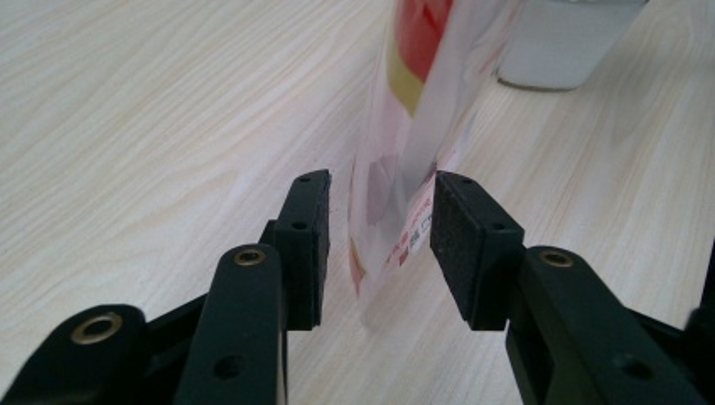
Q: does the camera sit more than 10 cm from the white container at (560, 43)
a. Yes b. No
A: a
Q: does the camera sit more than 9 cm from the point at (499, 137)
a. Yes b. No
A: a
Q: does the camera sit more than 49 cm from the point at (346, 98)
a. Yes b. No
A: b
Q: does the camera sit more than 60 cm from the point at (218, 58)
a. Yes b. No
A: b
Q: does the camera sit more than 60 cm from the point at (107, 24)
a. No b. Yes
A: a
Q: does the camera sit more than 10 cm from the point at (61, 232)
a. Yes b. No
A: a
